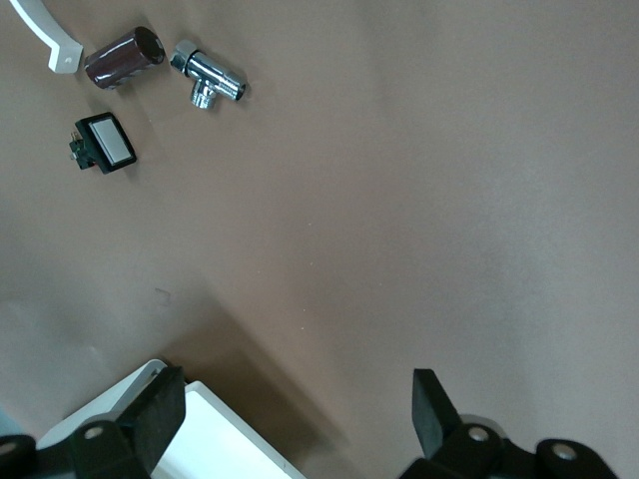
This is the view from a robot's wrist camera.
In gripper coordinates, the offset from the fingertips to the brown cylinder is 0.135 m left, 0.199 m up and 0.152 m forward.
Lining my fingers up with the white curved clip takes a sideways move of 0.208 m left.
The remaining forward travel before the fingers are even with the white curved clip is 0.180 m.
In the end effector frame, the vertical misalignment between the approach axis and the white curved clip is 0.212 m up.
